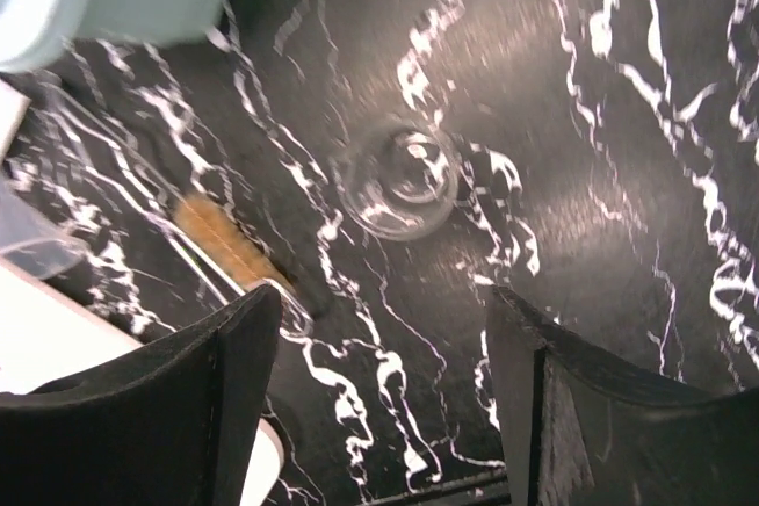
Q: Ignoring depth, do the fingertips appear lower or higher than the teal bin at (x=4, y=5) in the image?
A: lower
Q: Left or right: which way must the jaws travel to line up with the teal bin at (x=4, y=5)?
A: left
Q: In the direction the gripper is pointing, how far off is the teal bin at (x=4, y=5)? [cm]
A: approx. 8.9 centimeters
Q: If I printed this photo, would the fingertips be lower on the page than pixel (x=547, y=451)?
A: no
